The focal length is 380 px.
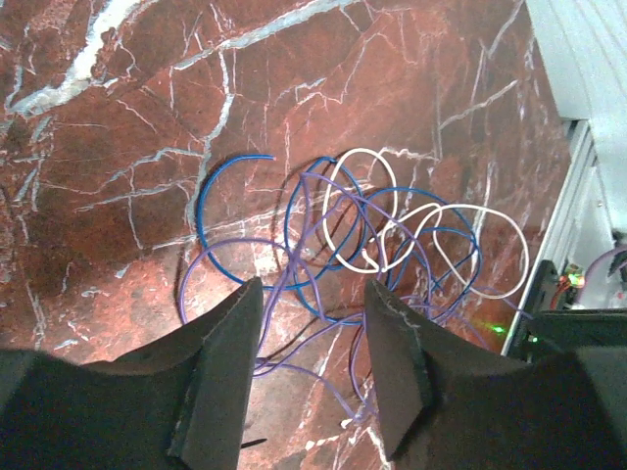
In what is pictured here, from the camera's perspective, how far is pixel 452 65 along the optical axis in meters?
0.29

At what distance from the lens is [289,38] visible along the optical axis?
192 mm

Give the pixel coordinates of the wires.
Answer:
(362, 235)

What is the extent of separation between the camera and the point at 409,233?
10.68 inches

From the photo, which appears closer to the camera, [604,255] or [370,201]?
[370,201]

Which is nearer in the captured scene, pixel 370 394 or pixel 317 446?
pixel 317 446

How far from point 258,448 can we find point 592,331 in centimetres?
23.4

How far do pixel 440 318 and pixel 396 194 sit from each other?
0.12 meters

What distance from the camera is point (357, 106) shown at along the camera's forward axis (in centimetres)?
22.7

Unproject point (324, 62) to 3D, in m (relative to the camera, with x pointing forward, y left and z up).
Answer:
(0.208, -0.005, 0.095)

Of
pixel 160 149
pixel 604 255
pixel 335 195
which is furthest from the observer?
pixel 604 255

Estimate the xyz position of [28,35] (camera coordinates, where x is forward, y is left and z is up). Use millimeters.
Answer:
(126, 95, 67)

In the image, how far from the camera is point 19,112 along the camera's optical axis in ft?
0.41

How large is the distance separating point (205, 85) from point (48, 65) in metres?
0.06

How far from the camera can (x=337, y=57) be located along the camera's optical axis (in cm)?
21.4

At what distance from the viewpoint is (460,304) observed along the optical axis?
335mm

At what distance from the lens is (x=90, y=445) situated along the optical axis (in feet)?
0.14

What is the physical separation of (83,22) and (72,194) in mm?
62
